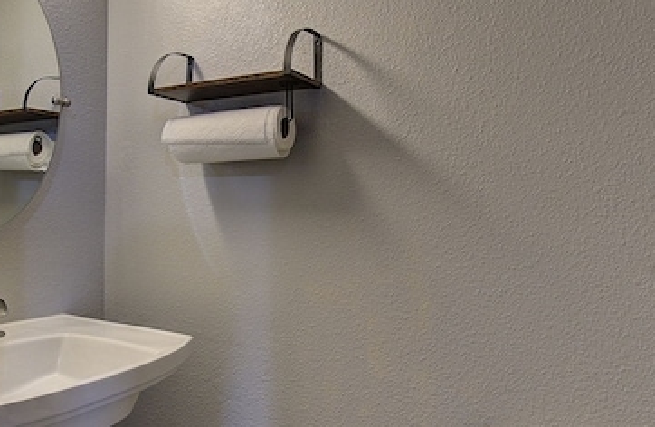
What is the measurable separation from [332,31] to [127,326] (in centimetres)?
88

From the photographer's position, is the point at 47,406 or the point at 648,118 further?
the point at 648,118

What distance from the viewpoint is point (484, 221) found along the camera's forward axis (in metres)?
1.09

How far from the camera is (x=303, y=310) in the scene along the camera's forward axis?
1227 millimetres

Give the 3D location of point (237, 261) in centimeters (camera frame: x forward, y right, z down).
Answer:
(129, -23, 12)

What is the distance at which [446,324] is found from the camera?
3.65ft

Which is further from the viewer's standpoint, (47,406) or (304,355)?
(304,355)

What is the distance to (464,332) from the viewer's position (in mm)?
1100

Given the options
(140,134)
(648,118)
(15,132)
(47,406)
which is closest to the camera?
(47,406)

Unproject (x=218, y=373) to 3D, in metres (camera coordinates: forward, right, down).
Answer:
(1.30, -0.29, 0.42)

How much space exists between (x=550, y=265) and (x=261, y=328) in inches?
25.1

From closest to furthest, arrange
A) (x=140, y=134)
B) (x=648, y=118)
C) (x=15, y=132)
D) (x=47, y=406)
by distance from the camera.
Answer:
(x=47, y=406)
(x=648, y=118)
(x=15, y=132)
(x=140, y=134)

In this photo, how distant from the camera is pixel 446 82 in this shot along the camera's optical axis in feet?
3.69

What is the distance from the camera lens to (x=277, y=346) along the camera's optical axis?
49.1 inches

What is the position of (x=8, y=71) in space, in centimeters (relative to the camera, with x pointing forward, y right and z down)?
(118, -80, -36)

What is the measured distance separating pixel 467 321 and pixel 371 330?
0.65 ft

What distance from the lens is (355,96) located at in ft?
3.91

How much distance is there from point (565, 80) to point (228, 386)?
0.99m

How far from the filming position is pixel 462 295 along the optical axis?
1.10 meters

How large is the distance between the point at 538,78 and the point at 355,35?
1.26 ft

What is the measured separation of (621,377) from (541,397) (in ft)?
0.43

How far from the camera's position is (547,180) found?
1.05 m

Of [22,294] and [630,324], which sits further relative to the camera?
[22,294]
